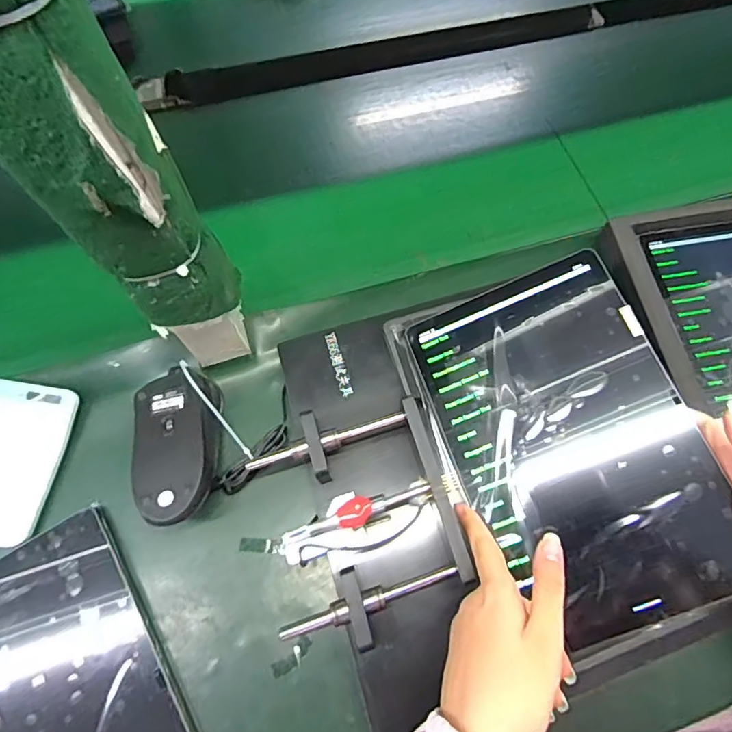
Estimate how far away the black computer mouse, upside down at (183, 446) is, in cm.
38.4
